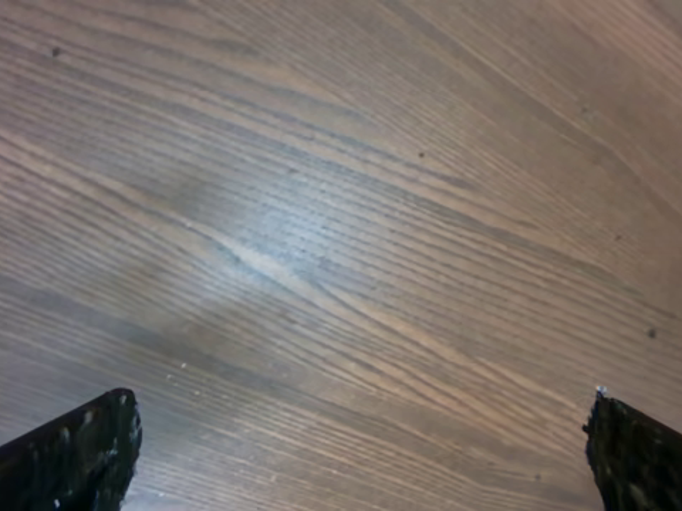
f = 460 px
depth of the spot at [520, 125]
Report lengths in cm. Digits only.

37.4

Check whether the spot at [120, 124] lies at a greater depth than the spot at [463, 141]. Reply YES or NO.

NO

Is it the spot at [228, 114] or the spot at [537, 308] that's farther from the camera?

spot at [537, 308]

